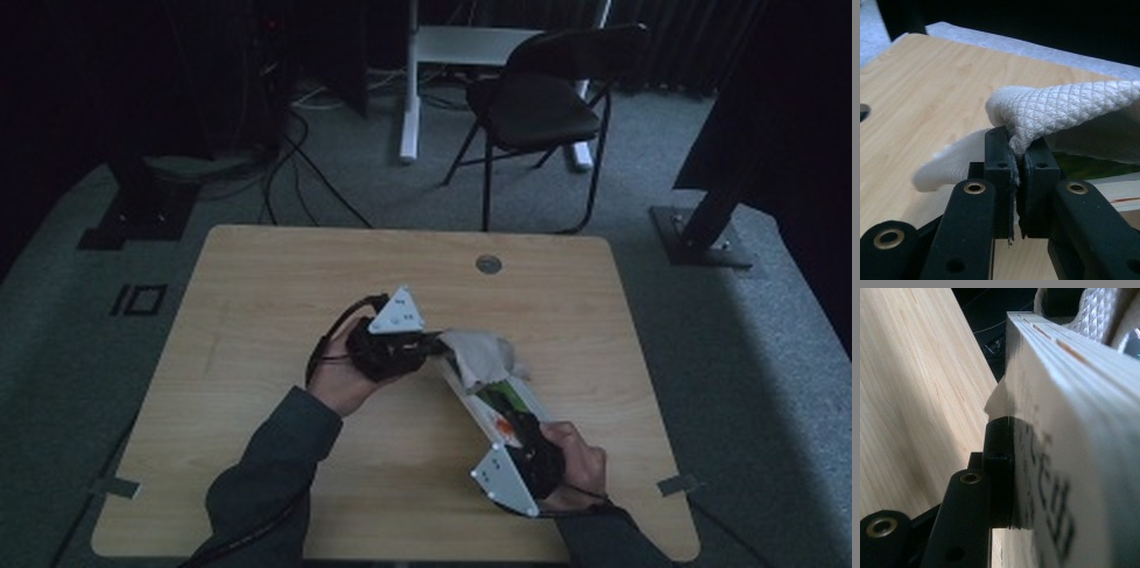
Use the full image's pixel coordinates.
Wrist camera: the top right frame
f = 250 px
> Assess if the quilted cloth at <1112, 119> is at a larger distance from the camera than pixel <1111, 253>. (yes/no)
Yes
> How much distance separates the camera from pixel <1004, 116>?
11.9 centimetres
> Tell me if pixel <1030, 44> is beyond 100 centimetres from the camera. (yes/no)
Yes
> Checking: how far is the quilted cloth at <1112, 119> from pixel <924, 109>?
31.0 centimetres
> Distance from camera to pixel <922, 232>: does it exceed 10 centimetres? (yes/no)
No
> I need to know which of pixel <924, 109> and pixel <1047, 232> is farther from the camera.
Pixel <924, 109>
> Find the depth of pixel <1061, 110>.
9.4 centimetres
